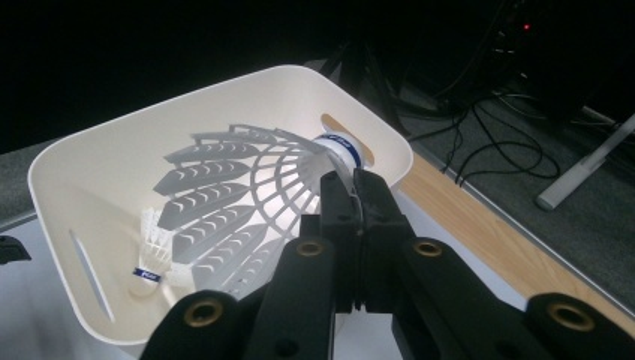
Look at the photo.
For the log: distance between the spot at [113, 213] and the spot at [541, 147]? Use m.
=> 1.772 meters
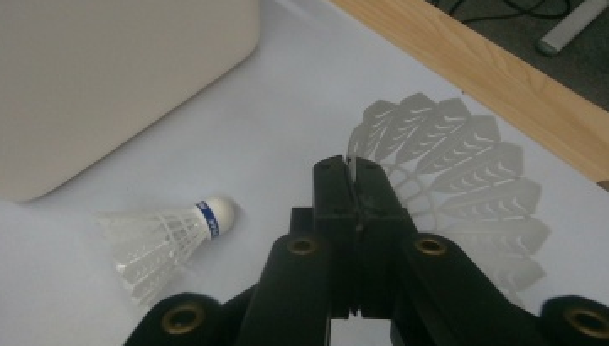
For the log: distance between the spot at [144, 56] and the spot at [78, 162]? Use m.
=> 0.092 meters
